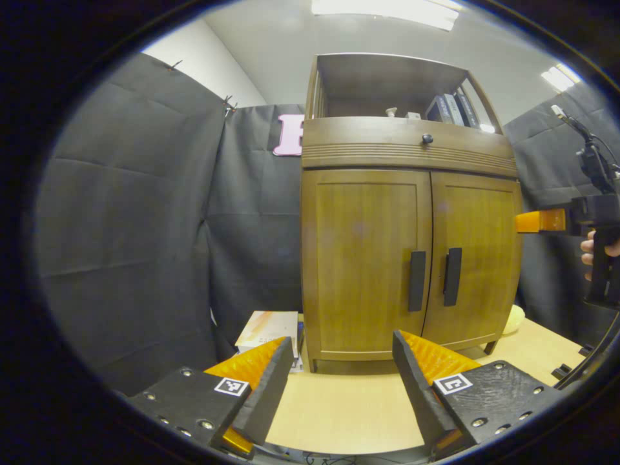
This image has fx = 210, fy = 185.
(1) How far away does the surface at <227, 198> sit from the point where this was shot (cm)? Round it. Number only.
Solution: 79
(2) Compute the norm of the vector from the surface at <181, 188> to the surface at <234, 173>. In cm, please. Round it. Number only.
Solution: 26
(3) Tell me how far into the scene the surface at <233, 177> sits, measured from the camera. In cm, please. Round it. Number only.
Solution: 79
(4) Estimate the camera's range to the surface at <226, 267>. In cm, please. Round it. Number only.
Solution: 80
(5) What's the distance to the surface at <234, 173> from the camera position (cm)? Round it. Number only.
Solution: 79
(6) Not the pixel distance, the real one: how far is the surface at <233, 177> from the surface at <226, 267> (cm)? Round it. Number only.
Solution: 42
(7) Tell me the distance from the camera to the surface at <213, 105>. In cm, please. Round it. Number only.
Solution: 81
